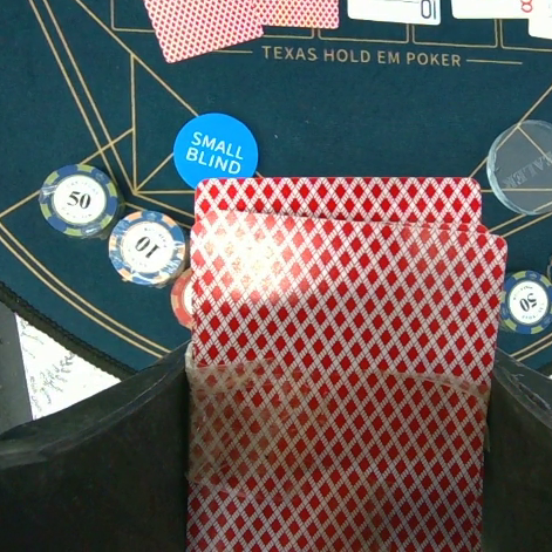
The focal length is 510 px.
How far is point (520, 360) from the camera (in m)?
0.342
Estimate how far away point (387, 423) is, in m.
0.106
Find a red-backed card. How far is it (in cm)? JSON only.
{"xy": [205, 21], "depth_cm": 31.1}
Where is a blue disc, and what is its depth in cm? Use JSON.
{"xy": [216, 150], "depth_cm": 30.6}
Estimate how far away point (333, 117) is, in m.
0.324
